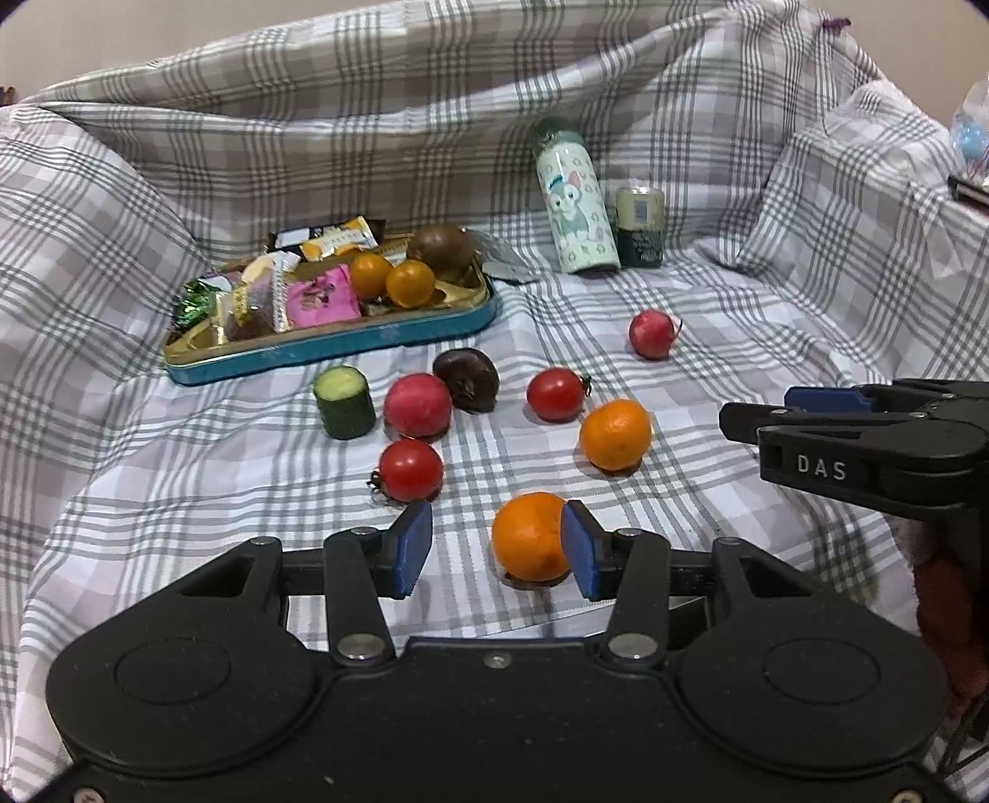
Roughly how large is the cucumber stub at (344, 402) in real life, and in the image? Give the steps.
Actual size ≈ 4.6 cm
Edge pixels: (334, 367), (355, 438)
Apparent size = √((355 − 334)² + (438 − 367)²) = 74 px
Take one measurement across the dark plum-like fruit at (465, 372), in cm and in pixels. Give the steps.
Actual size ≈ 4.8 cm
Edge pixels: (451, 349), (490, 412)
Apparent size = √((490 − 451)² + (412 − 349)²) = 74 px
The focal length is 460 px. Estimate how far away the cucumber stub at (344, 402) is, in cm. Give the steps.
Distance = focal length × actual size ÷ apparent size = 460 × 4.6 ÷ 74 = 28.6 cm
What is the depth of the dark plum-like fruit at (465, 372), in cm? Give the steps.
Distance = focal length × actual size ÷ apparent size = 460 × 4.8 ÷ 74 = 29.8 cm
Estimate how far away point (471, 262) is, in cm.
40.2
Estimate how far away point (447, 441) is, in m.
0.275
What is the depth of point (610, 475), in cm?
25.3
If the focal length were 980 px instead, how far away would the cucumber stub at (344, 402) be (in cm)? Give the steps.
Distance = focal length × actual size ÷ apparent size = 980 × 4.6 ÷ 74 = 60.9 cm
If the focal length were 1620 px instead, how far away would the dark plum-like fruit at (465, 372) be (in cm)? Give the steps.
Distance = focal length × actual size ÷ apparent size = 1620 × 4.8 ÷ 74 = 105.1 cm
